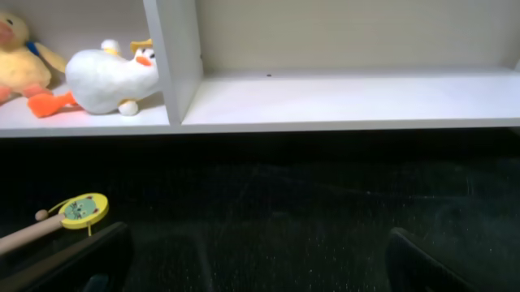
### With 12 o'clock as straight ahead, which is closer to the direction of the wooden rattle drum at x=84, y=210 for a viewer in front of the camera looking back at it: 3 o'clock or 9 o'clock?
3 o'clock

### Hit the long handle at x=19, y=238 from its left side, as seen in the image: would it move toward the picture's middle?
yes

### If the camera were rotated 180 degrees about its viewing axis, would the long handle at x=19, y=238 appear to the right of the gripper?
yes

